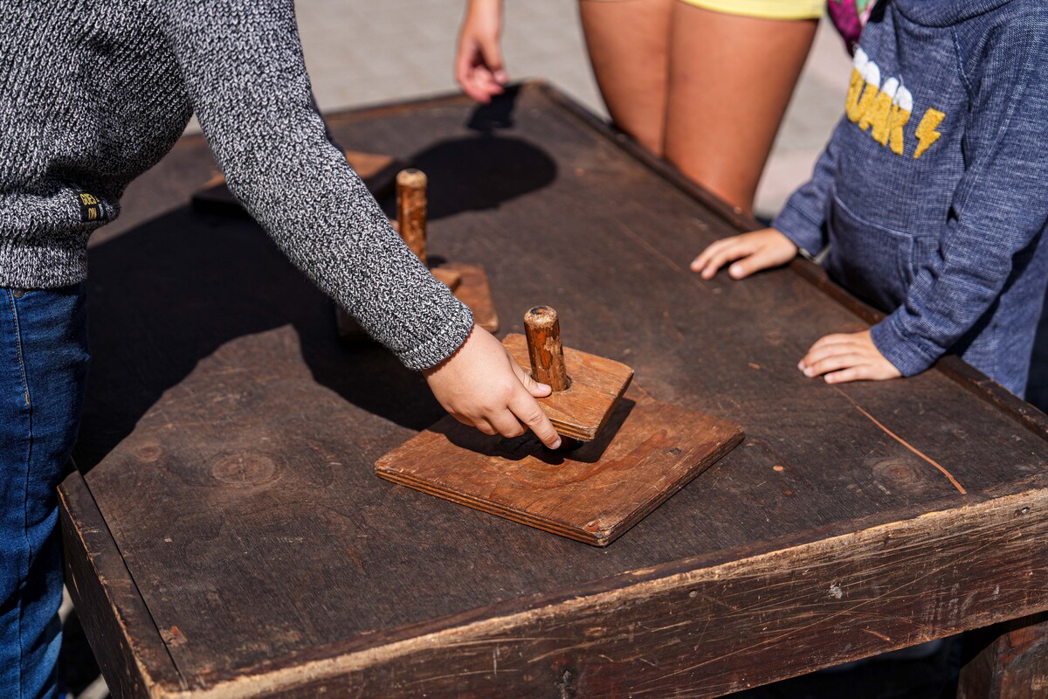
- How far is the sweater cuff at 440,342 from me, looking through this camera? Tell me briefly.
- That's 1.07 meters.
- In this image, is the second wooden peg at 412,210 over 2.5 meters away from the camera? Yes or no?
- No
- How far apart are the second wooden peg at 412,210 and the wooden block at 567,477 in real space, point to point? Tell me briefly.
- The distance is about 0.31 meters.
